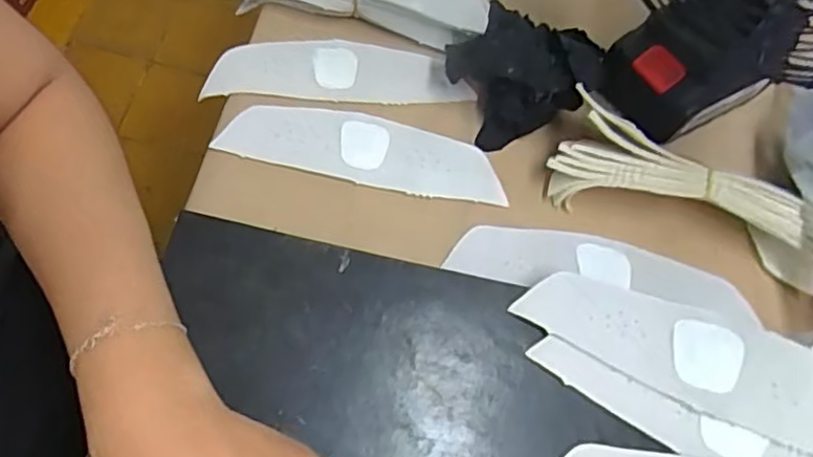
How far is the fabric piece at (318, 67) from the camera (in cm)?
48.7
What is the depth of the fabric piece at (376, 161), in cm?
44.8
